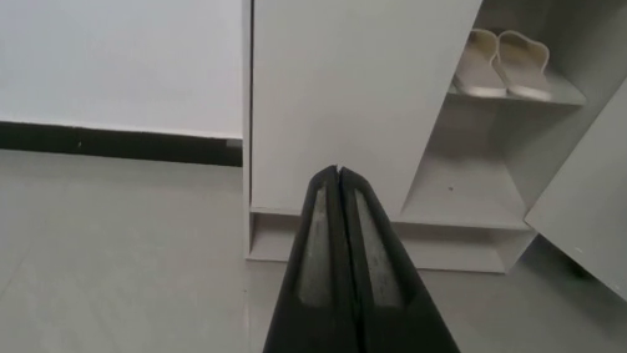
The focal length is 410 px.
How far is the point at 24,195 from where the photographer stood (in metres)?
0.84

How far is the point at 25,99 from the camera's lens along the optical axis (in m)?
0.85

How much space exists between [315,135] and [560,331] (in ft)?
2.02

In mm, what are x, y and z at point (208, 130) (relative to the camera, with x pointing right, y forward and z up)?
(-237, 916, 103)

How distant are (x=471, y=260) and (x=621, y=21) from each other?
0.47m

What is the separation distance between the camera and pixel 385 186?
0.66 metres

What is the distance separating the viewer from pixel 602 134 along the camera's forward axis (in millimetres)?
591

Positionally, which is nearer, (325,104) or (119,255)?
(325,104)

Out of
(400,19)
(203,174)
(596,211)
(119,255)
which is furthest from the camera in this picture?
(203,174)

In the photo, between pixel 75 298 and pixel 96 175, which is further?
pixel 96 175

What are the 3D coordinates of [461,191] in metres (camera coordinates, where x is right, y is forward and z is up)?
(0.286, 0.791, -0.029)

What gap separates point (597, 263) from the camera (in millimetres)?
649

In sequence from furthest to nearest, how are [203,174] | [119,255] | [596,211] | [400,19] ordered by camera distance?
[203,174] > [119,255] > [596,211] > [400,19]

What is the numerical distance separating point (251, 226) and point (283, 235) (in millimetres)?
113

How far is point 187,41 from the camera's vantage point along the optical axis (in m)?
0.78

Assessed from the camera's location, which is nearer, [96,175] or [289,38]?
[289,38]

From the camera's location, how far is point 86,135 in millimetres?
907

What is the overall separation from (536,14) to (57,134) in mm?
1018

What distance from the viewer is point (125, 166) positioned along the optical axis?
92.9cm

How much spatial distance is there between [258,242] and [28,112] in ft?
1.92

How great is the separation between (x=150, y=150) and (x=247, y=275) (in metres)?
0.39

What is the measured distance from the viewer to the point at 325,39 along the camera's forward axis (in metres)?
0.49

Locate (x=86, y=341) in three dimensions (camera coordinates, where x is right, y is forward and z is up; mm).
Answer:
(-375, 645, -272)
